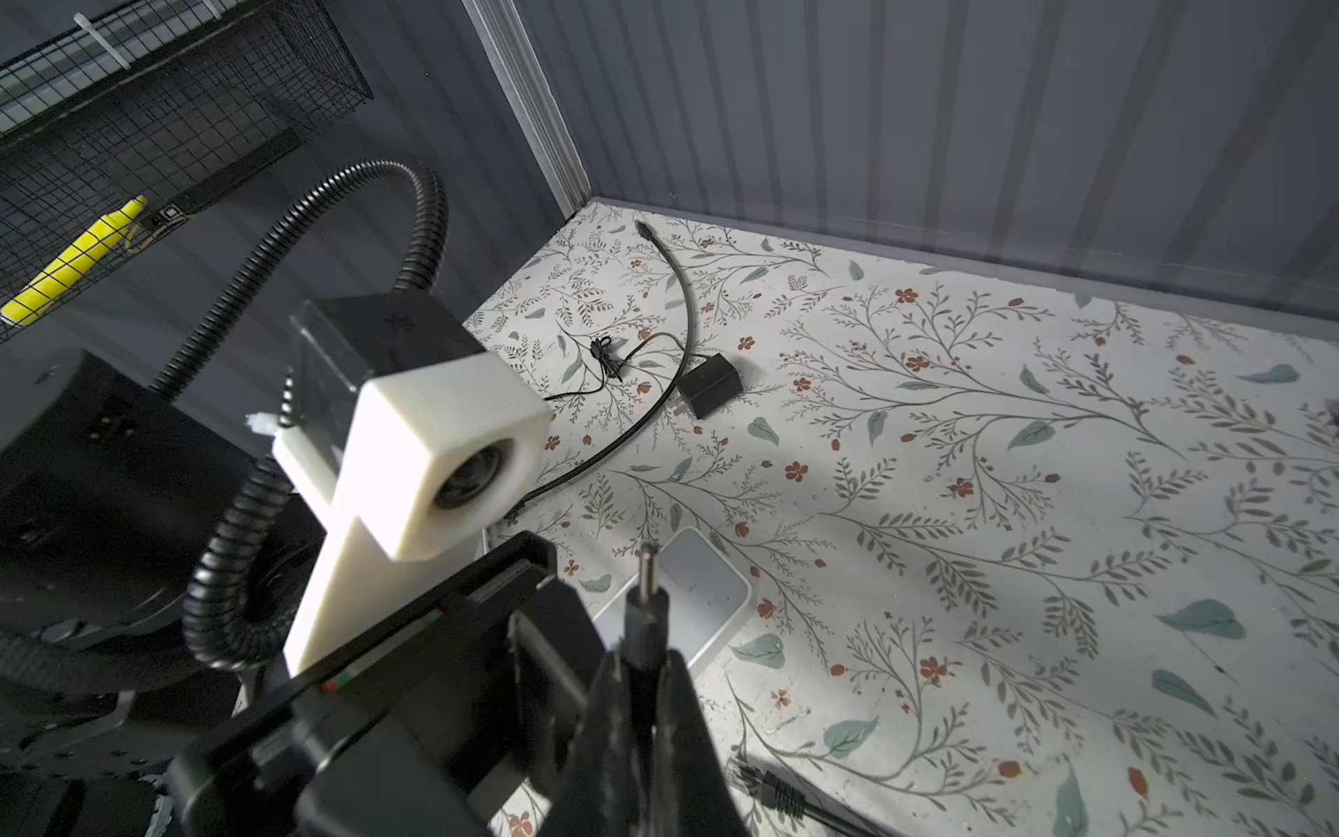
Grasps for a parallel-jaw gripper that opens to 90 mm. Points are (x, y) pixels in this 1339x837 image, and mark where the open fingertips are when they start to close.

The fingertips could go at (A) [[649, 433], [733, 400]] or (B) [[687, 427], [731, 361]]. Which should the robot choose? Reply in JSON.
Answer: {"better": "B", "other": "finger_hits_object"}

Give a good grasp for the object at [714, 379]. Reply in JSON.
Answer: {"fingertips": [[679, 423], [747, 370]]}

